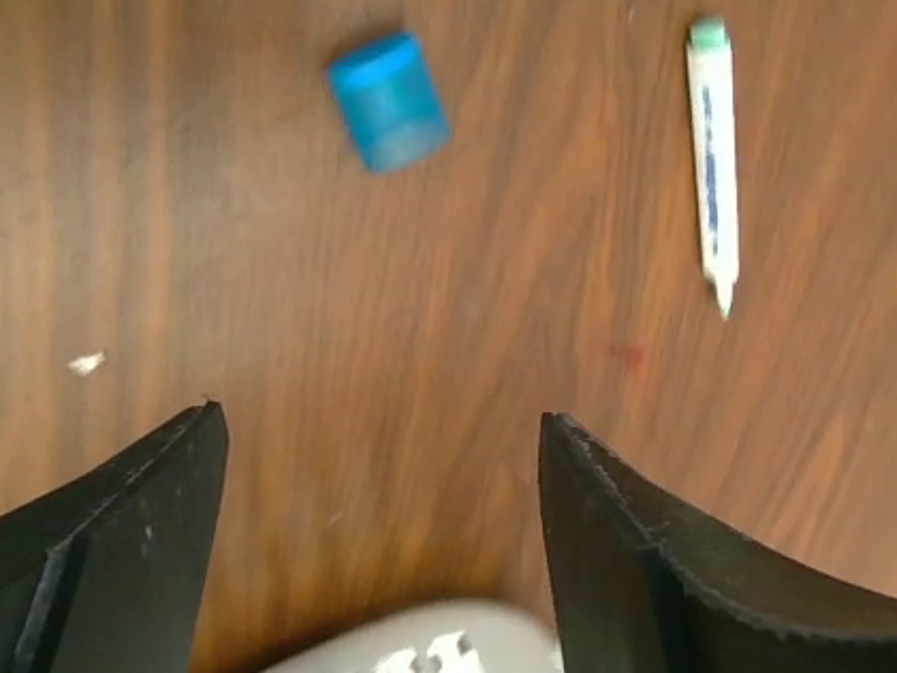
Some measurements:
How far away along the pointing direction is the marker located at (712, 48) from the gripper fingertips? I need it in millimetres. 148mm ahead.
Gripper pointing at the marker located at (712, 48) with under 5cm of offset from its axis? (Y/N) N.
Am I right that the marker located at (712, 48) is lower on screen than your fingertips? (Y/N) N.
